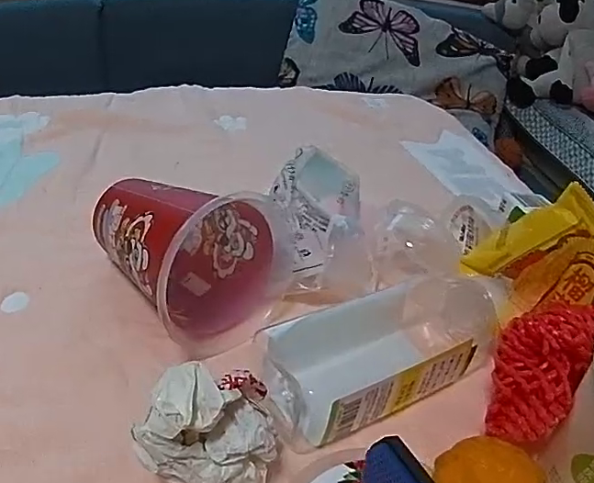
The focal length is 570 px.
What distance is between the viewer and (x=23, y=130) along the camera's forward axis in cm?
55.6

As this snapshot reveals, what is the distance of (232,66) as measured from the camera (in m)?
1.377

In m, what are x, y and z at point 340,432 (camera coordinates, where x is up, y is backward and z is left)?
(-0.089, -0.260, -0.024)

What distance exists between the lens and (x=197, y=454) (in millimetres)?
215

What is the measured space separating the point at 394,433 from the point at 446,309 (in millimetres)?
97

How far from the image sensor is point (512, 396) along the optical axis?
0.261 m

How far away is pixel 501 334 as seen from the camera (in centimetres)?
28.6

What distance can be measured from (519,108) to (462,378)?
131.7cm

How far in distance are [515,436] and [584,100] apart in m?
1.276

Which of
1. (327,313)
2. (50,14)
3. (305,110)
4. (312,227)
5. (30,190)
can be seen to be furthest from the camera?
(50,14)

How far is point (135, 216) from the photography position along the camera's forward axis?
0.311m

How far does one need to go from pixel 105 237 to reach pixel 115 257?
0.054 ft

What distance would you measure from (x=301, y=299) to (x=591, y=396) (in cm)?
19.6

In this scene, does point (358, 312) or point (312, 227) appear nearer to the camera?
point (358, 312)

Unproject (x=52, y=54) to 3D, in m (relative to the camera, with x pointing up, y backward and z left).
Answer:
(0.490, -1.289, 0.592)

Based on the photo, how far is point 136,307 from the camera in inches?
13.12

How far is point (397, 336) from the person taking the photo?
1.092 ft

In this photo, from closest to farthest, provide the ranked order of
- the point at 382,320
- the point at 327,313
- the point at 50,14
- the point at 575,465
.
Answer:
the point at 575,465 → the point at 327,313 → the point at 382,320 → the point at 50,14

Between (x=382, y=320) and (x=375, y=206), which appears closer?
(x=382, y=320)

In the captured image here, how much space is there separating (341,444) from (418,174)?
0.341 m

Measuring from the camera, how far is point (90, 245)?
385mm

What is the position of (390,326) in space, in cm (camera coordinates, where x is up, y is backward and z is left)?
(-4.8, -33.0, -5.7)

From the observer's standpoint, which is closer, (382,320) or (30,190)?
(382,320)
